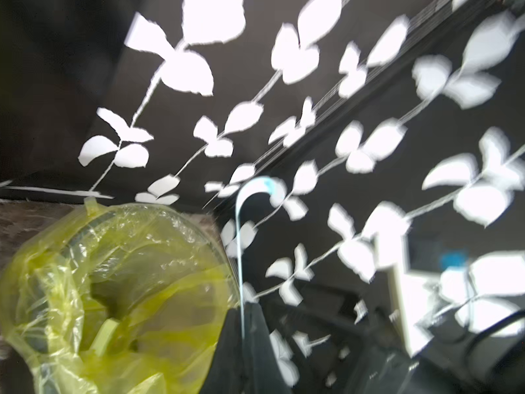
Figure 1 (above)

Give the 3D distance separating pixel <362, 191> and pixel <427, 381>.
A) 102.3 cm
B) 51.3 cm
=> B)
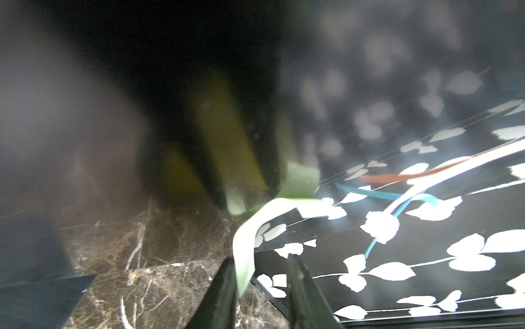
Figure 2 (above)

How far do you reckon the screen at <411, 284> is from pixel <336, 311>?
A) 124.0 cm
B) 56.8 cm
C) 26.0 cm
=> C)
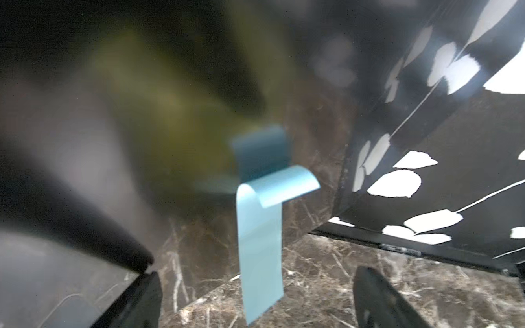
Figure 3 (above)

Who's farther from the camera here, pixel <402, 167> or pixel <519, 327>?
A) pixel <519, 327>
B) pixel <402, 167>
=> A)
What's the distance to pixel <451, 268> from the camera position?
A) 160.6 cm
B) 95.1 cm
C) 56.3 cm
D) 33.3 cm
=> C)
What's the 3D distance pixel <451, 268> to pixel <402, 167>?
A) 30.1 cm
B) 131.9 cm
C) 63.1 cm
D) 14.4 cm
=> A)
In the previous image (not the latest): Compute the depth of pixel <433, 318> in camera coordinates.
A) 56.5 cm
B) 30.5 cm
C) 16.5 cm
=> A)
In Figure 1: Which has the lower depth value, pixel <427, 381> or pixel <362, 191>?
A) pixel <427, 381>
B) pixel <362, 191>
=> A)
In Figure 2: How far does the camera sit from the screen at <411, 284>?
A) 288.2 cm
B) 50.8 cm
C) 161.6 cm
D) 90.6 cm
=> B)
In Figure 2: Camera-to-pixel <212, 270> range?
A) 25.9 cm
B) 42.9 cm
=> B)
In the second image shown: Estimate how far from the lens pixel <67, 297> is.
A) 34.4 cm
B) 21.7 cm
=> B)
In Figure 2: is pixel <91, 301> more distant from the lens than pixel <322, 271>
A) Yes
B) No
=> B)
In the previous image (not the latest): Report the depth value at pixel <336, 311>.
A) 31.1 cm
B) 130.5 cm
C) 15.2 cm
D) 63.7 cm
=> D)
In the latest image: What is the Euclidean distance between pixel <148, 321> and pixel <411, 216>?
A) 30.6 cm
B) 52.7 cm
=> B)
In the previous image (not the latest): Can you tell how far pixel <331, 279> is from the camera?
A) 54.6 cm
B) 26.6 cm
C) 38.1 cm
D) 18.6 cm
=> A)
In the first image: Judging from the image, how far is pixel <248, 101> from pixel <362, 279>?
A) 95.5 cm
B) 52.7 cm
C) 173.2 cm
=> B)
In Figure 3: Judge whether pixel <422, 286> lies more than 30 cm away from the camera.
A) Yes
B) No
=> A)
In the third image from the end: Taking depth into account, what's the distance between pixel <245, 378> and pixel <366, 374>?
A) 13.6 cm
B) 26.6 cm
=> A)
